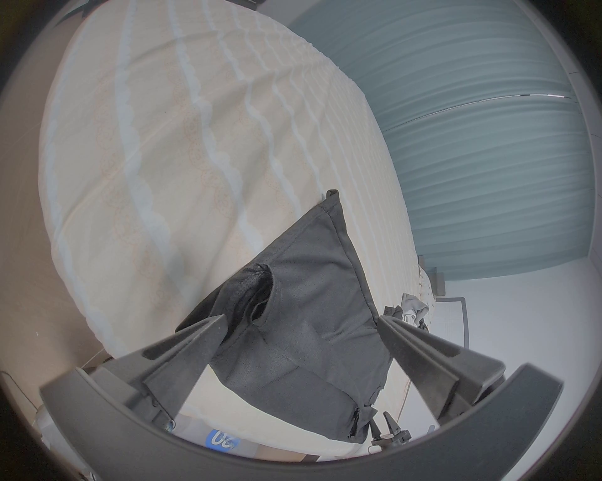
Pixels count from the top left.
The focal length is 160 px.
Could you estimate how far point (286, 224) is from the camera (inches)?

The range from the camera to point (286, 224) is 7.5 inches.

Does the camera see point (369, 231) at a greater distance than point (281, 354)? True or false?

True

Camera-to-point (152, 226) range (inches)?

The estimated depth of point (152, 226) from the camera is 3.6 inches.

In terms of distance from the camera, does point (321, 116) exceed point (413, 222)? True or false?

False

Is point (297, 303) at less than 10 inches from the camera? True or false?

True

